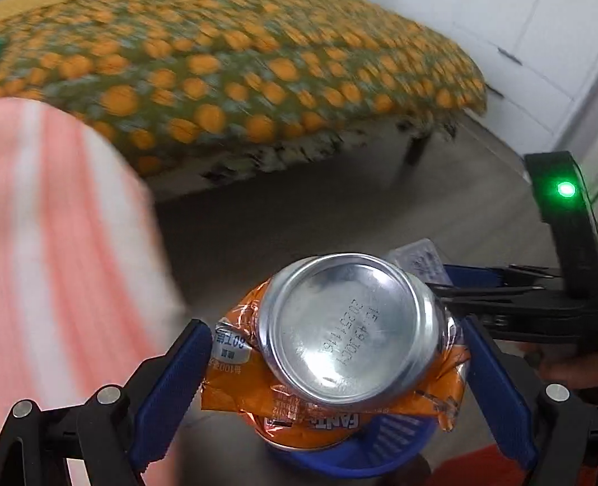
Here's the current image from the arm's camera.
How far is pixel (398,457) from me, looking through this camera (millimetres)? Depth: 349 mm.
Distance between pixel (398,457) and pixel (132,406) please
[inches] That's roughly 15 in.
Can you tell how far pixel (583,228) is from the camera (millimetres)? Maybe 131 mm.
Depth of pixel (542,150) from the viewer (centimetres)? Pixel (542,150) sits about 136 cm away.
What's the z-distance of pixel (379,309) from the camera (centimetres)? I'd say 10 cm.
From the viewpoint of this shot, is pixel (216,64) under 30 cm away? nope
